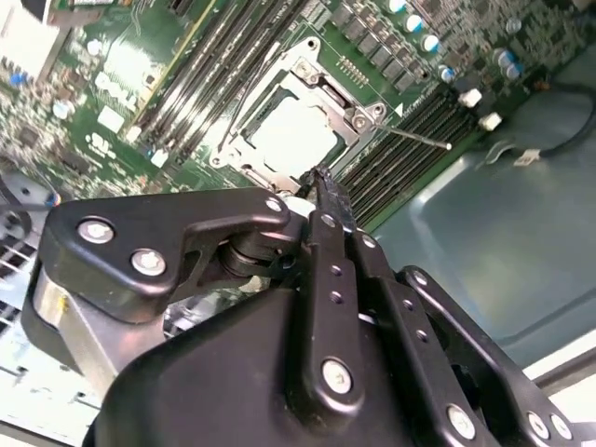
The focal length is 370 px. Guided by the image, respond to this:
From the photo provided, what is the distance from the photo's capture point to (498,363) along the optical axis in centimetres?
9.7

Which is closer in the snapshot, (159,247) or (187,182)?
(159,247)

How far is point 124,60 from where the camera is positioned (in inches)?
8.44

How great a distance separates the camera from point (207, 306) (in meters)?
0.341

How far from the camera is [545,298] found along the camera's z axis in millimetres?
147

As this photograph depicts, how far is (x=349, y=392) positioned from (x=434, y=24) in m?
0.210

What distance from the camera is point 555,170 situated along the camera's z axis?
0.181m

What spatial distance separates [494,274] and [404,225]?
0.085 meters

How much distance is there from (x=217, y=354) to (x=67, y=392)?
0.810 feet

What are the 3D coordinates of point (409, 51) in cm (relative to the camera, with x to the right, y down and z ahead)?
(6.5, -9.7, 21.1)

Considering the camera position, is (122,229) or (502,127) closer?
(122,229)

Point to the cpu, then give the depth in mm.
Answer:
[290, 137], 231 mm

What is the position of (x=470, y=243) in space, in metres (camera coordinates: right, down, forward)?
(0.094, 0.012, 0.198)

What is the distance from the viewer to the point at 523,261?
0.166 metres

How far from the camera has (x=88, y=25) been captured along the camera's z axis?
0.205 meters

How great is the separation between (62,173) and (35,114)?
0.041 m

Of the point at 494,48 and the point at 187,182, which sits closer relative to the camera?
the point at 494,48

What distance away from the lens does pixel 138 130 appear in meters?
0.218
